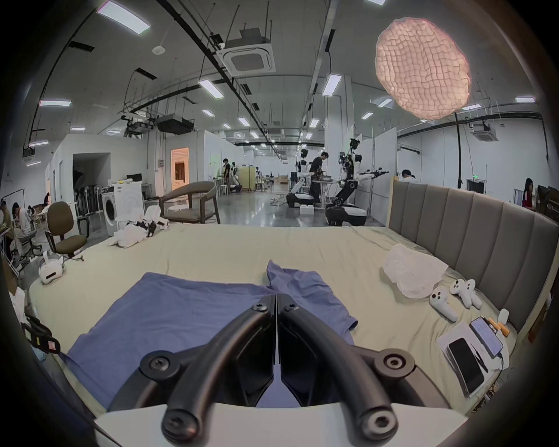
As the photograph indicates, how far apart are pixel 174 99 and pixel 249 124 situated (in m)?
3.804

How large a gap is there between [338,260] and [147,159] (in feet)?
28.115

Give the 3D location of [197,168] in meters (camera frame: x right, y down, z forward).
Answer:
(-3.643, -2.438, 6.491)

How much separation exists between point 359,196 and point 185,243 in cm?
403.7

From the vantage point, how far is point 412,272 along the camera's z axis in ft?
1.350

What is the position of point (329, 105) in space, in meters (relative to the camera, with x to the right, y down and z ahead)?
(1.872, -4.490, 5.030)

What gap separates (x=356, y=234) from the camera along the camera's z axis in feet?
3.075

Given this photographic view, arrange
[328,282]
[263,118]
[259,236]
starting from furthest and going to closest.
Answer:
1. [263,118]
2. [259,236]
3. [328,282]

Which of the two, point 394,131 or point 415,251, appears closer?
point 415,251

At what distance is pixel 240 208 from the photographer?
428.6cm

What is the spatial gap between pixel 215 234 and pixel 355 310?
0.804 m

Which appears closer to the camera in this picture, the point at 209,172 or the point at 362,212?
the point at 362,212

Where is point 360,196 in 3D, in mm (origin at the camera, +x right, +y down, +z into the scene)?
(2002, -681, 3762)

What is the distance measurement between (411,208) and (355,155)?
5.887ft

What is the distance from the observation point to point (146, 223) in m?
0.863

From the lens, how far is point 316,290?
438mm

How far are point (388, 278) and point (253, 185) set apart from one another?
7.485m

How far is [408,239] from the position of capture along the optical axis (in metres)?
0.798

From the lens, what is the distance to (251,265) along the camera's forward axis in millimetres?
601

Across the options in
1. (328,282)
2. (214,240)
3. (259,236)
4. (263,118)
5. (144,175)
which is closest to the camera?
(328,282)

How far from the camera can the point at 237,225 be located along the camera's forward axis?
107.8 cm

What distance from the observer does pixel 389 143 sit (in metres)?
2.241

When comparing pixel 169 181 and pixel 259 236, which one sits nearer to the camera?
pixel 259 236
